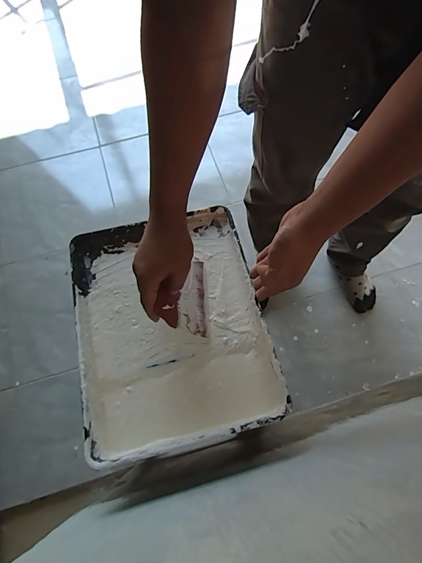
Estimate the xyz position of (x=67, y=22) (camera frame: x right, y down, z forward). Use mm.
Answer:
(-638, -1146, 1438)

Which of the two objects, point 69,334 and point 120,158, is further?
point 120,158

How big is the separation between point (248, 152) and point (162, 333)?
0.848 m

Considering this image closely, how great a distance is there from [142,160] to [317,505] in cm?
116.7

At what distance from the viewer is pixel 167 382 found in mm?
500

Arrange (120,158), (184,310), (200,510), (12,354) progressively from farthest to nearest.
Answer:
(120,158), (12,354), (184,310), (200,510)

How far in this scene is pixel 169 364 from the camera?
0.508 m

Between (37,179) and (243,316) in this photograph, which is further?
(37,179)

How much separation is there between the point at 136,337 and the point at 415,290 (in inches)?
35.63

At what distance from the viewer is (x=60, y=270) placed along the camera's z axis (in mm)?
1029

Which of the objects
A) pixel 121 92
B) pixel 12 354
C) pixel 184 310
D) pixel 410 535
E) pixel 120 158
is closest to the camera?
pixel 410 535

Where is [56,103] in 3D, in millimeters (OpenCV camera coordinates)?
(-747, -863, 1571)

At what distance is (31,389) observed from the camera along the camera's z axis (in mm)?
929

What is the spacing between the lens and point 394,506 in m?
0.207

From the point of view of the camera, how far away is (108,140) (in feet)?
4.008

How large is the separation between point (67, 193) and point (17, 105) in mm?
556

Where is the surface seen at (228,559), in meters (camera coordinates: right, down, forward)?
(0.011, 0.173, 0.203)

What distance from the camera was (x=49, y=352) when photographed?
938 mm

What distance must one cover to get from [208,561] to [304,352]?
0.802 meters

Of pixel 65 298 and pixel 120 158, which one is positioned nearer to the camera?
pixel 65 298

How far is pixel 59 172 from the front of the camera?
3.936 feet

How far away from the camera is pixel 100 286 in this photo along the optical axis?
53.7cm

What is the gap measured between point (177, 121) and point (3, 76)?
1516mm
